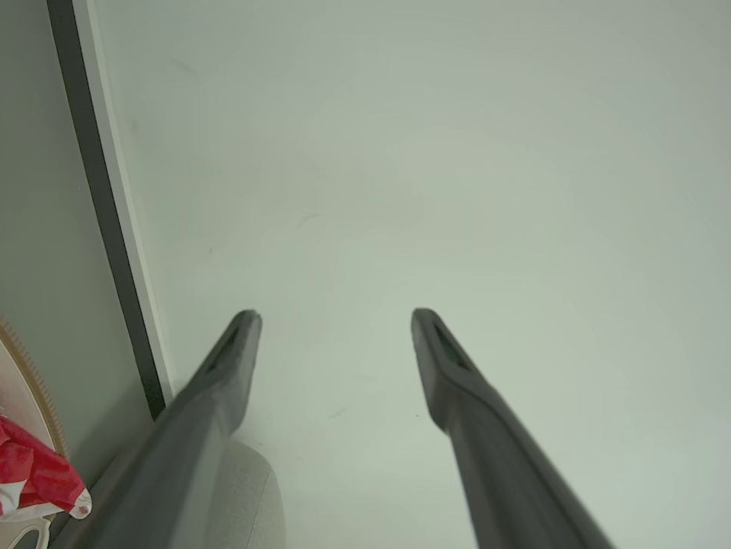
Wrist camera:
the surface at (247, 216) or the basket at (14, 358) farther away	the surface at (247, 216)
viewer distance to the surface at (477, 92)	51.6 centimeters
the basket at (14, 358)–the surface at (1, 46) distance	39.3 centimeters
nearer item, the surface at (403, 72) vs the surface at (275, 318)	the surface at (403, 72)
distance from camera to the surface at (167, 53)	50.0 centimeters
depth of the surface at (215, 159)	56.1 centimeters
